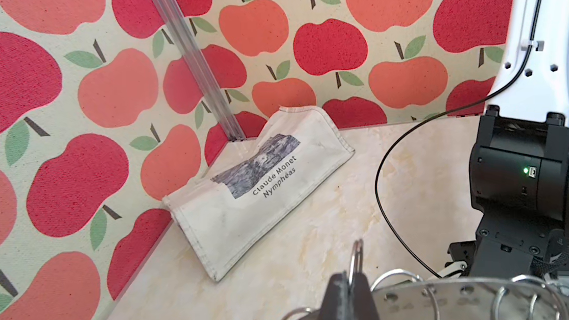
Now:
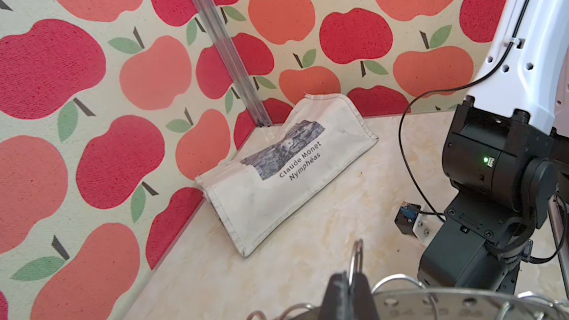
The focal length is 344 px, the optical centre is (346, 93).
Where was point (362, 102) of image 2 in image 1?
[338, 114]
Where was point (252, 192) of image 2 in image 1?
[223, 212]
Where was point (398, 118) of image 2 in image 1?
[374, 129]
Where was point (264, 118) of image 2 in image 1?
[237, 132]
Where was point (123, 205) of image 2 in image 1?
[82, 232]
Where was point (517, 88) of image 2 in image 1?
moved
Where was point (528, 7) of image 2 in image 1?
moved
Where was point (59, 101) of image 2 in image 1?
[7, 121]
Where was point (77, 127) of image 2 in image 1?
[28, 149]
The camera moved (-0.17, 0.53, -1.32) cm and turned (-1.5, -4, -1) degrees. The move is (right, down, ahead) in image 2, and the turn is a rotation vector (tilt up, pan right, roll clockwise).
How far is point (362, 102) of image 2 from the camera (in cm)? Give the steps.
Match in image 1: (338, 114)
Lens distortion: small
Corrected for the turn = (338, 114) rotated by (1.5, 4, 1) degrees = (362, 105)
Disparity in y = 105 - 102 = 3 px, too small to triangulate
Estimated depth ≈ 93.7 cm
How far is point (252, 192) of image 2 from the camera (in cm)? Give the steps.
Match in image 1: (223, 212)
Lens distortion: small, but non-square pixels can throw off triangulation
Estimated depth ≈ 65.7 cm
